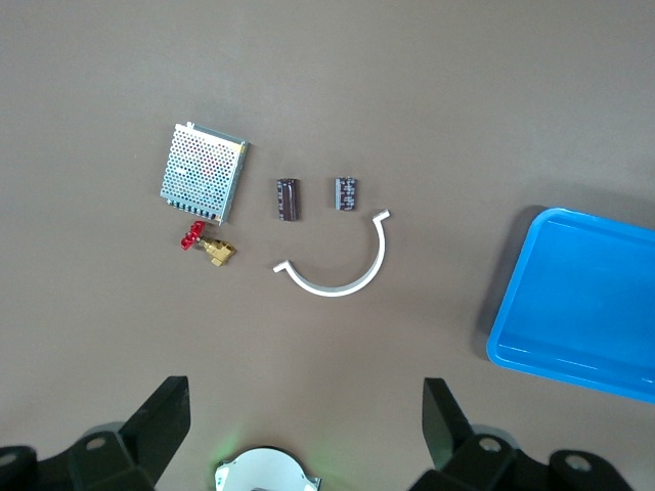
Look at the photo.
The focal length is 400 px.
Query: Estimate depth: pixel (38, 41). Use a full sentence.
Result: From the look of it, pixel (38, 41) is 22.9 inches from the camera.
Query: Compute the depth of pixel (459, 16) in camera coordinates. Use a full sentence.
Result: The camera's distance to pixel (459, 16) comes out to 21.7 inches.
Query: Depth of pixel (305, 215) from the viewer? Use a full sentence.
Result: The estimated depth of pixel (305, 215) from the camera is 24.5 inches.
Query: depth from camera for pixel (250, 119)
Use a full sentence.
Result: Pixel (250, 119) is at a depth of 23.3 inches.
